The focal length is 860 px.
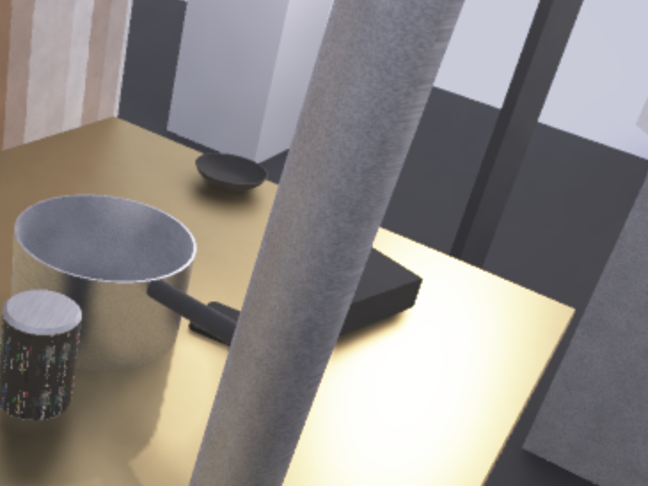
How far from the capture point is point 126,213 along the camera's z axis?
103.2 centimetres

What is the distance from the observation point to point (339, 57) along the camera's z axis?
0.382 metres

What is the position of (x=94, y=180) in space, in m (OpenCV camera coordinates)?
(-0.356, -0.098, 1.318)

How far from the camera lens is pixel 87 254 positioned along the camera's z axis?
3.438 feet

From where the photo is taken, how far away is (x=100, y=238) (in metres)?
1.043

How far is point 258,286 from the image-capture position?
1.451ft

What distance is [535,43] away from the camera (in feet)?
7.367

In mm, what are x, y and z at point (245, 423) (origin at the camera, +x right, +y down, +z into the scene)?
(-43, 99, 469)

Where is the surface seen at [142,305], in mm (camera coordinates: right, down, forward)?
(-189, 66, 887)

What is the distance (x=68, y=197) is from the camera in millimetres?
998

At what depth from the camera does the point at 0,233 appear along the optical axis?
111.0 centimetres

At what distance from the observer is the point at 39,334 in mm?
764
